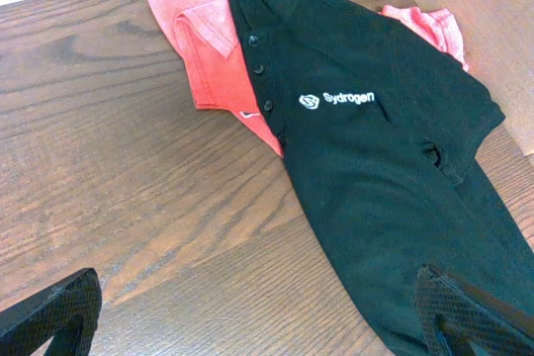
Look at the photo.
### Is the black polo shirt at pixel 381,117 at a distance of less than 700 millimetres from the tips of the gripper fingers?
Yes

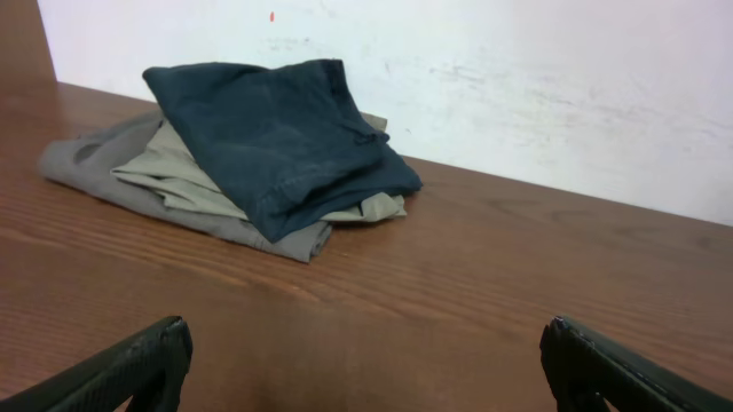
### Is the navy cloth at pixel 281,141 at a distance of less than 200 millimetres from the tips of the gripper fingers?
No

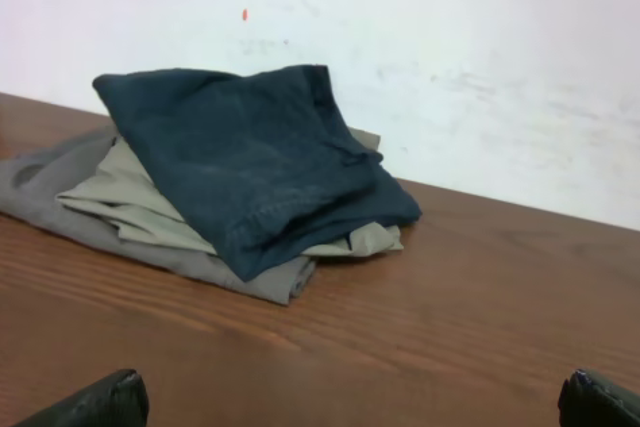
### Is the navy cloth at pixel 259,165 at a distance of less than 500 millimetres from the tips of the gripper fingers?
Yes

